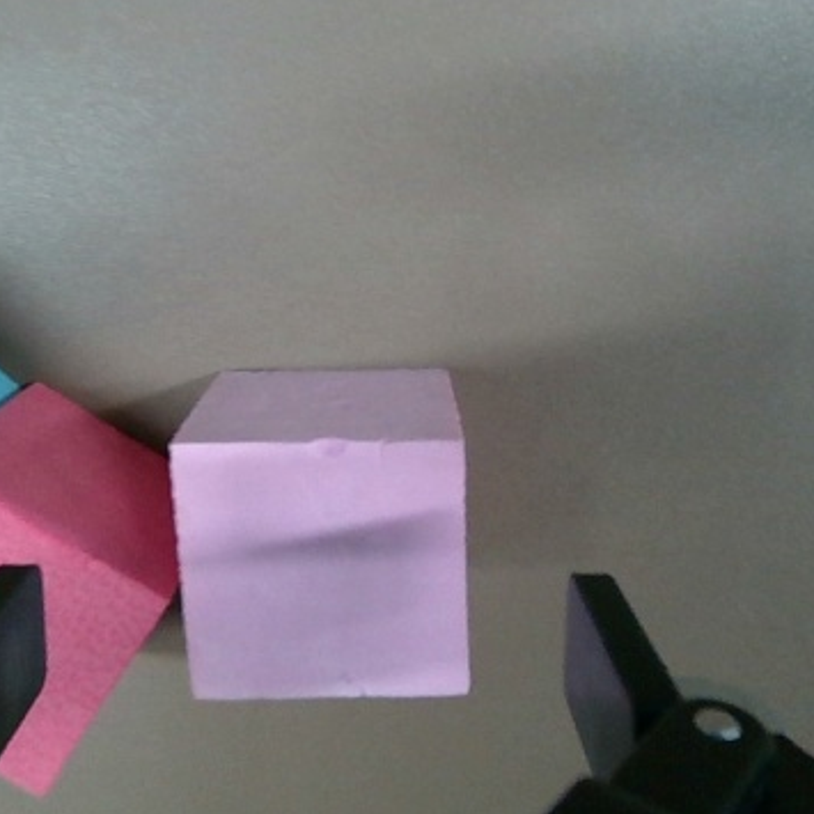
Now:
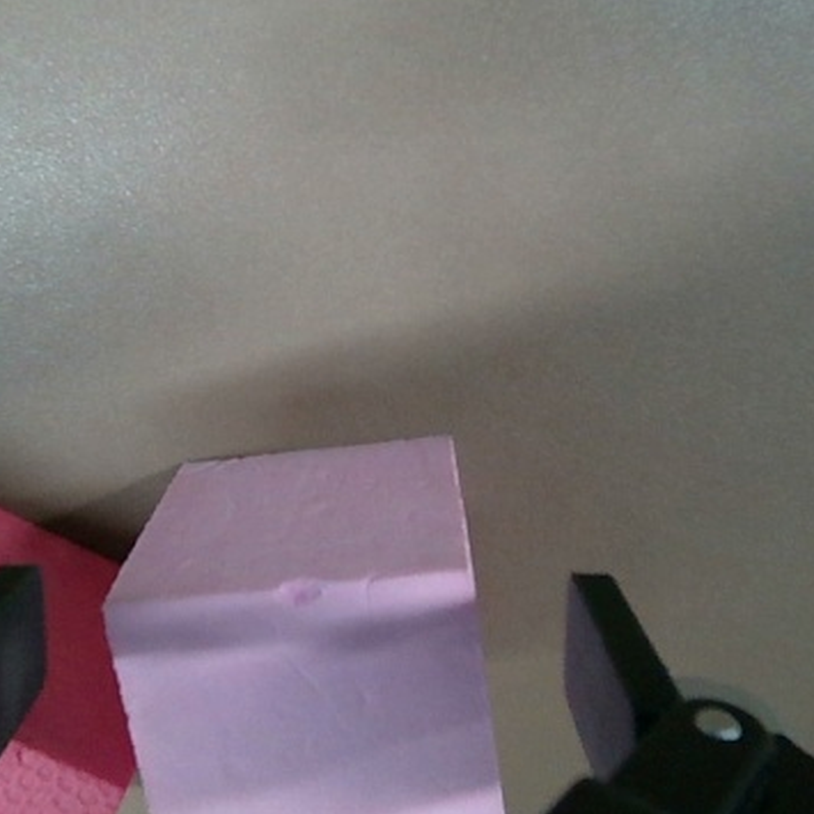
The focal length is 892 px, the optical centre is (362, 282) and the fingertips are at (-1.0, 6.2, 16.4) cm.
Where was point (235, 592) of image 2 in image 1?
[277, 443]
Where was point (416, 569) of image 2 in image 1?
[420, 438]
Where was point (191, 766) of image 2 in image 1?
[224, 584]
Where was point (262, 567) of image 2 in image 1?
[297, 431]
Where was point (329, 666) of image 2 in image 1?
[345, 504]
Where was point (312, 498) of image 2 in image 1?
[334, 397]
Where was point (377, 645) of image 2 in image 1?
[384, 490]
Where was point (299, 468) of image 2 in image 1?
[320, 380]
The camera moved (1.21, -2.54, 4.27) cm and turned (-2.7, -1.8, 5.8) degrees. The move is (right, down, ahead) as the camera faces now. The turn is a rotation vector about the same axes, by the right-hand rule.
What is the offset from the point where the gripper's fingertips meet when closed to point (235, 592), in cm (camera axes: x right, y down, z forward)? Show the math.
In image 1: (277, 443)
Lens distortion: small
Corrected for the turn = (277, 443) rotated by (2.7, 1.8, -5.8) degrees = (320, 406)
Disparity in y = 406 − 592 = -186 px
Pixels from centre = 406 − 282 = 124 px
Depth = (focal length × move down − pixels from centre × move ahead) ÷ disparity = (892 × (-2.54) − 124 × 4.27) ÷ (-186) = (-2265.68 − 529.48) ÷ (-186) = -2795.16 ÷ (-186) = 15.0 cm
Right of the camera = (x − centre x) × depth ÷ focal length = (235 − 362) × 15.0 ÷ 892 = -2.1 cm
Down from the camera = (y − centre y) × depth ÷ focal length = (592 − 282) × 15.0 ÷ 892 = 5.2 cm
From the fingertips = (right, down, depth) − fingertips = (-2.1, 5.2, 15.0) − (-1.0, 6.2, 16.4) = (-1.1, -1.0, -1.4) cm
Would the fingertips close on that exact spot? maybe
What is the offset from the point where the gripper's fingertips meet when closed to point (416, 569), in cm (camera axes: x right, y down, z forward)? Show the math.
In image 1: (420, 438)
Lens distortion: small
Corrected for the turn = (420, 438) rotated by (2.7, 1.8, -5.8) degrees = (461, 387)
Disparity in y = 387 − 569 = -182 px
Pixels from centre = 387 − 282 = 105 px
Depth = (focal length × move down − pixels from centre × move ahead) ÷ disparity = (892 × (-2.54) − 105 × 4.27) ÷ (-182) = (-2265.68 − 448.35) ÷ (-182) = -2714.03 ÷ (-182) = 14.9 cm
Right of the camera = (x − centre x) × depth ÷ focal length = (416 − 362) × 14.9 ÷ 892 = 0.9 cm
Down from the camera = (y − centre y) × depth ÷ focal length = (569 − 282) × 14.9 ÷ 892 = 4.8 cm
From the fingertips = (right, down, depth) − fingertips = (0.9, 4.8, 14.9) − (-1.0, 6.2, 16.4) = (1.9, -1.4, -1.5) cm
Would the fingertips close on that exact spot? maybe
